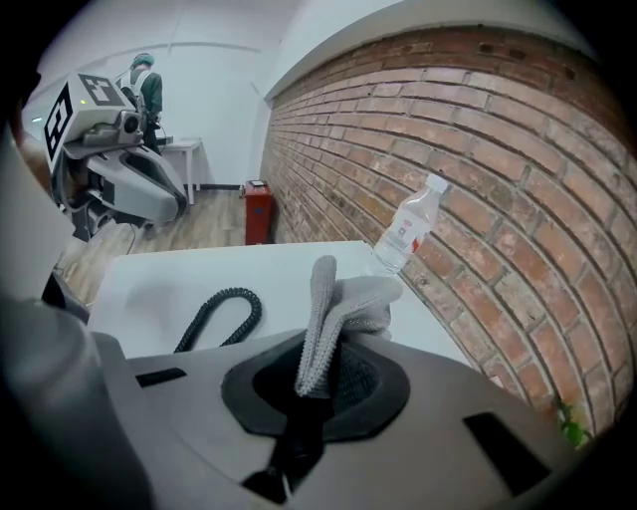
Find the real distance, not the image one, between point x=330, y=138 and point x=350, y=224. About 39.9 centimeters
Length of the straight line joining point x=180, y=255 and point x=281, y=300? About 19.7 centimeters
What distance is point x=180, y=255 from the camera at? About 20.7 centimeters
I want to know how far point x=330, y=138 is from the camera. About 55.0 centimeters
